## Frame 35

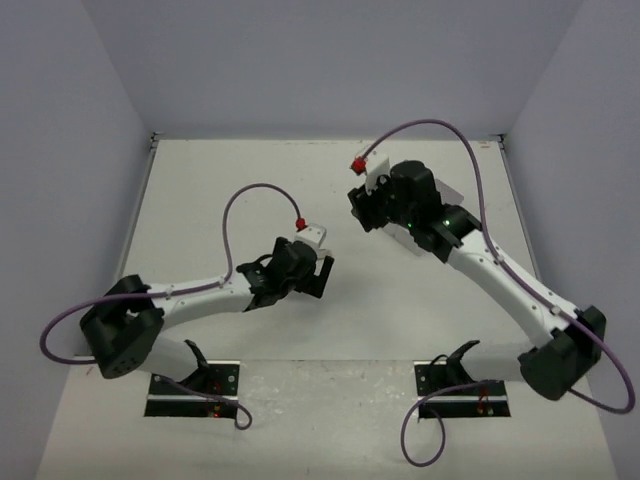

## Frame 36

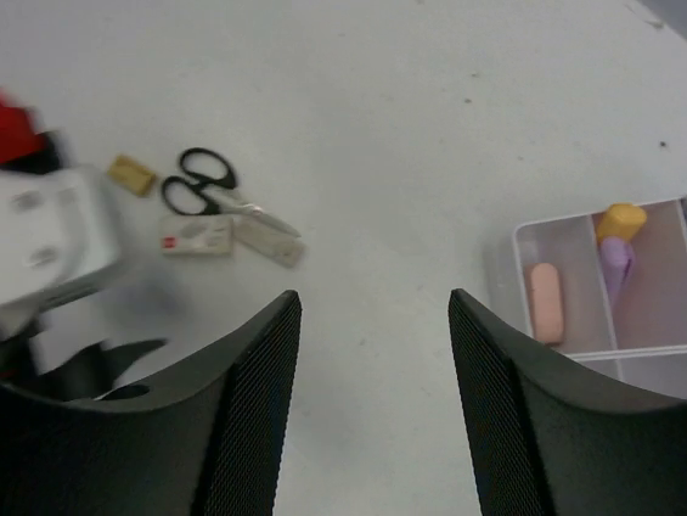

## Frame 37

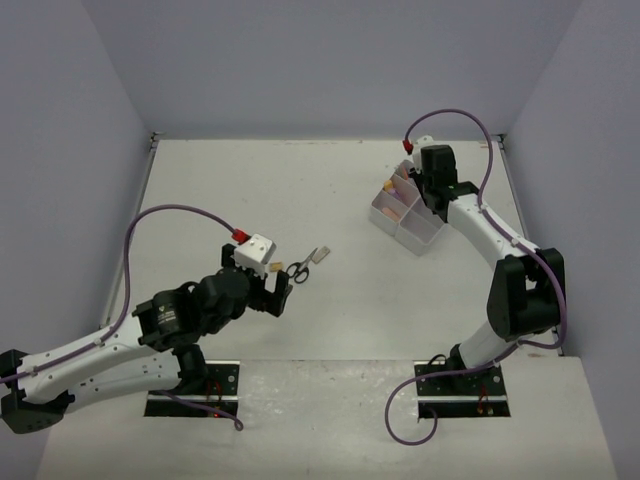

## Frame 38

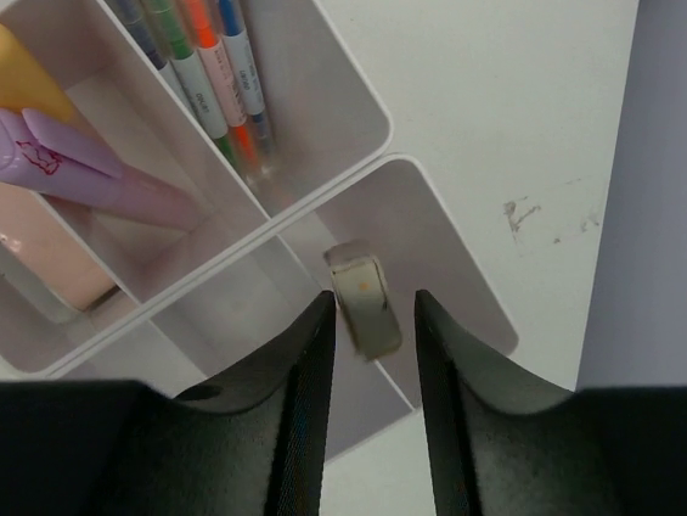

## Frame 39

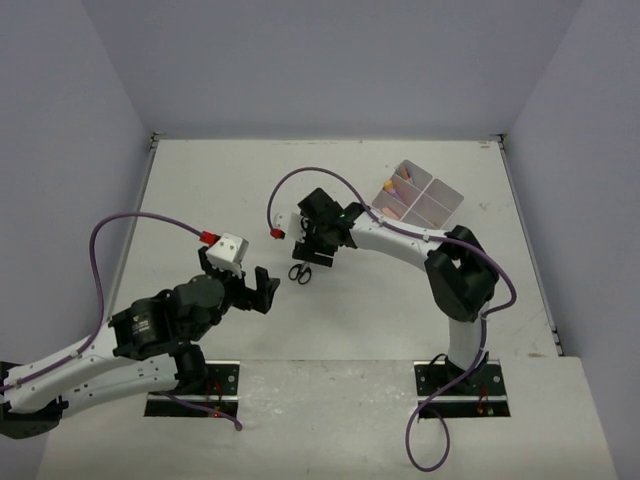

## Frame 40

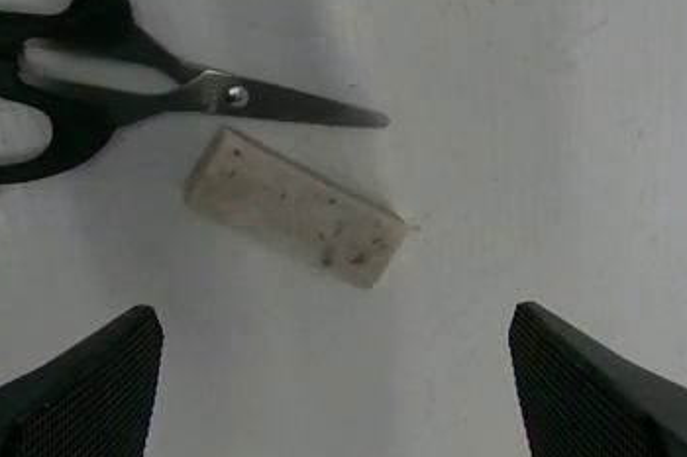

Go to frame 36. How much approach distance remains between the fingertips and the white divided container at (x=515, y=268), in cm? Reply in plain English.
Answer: Looking down the gripper's axis, the fingertips are behind the white divided container at (x=515, y=268) by 11.5 centimeters.
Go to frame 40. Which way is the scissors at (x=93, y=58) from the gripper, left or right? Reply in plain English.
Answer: To grasp the scissors at (x=93, y=58), the jaws have to slide left.
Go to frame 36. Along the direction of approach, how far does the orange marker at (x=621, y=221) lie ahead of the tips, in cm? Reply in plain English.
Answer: For the fingertips to be even with the orange marker at (x=621, y=221), the arm must advance 11.7 centimeters.
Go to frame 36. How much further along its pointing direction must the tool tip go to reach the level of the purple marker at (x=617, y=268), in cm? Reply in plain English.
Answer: The approach depth from the fingertips to the purple marker at (x=617, y=268) is about 9.5 centimeters.
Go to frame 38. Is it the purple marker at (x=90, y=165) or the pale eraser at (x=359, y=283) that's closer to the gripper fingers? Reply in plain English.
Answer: Between the purple marker at (x=90, y=165) and the pale eraser at (x=359, y=283), the closer to the fingers is the pale eraser.
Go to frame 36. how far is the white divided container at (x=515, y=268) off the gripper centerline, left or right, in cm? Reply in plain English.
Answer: For the fingers to line up with the white divided container at (x=515, y=268), the hand should shift 9.7 centimeters right.
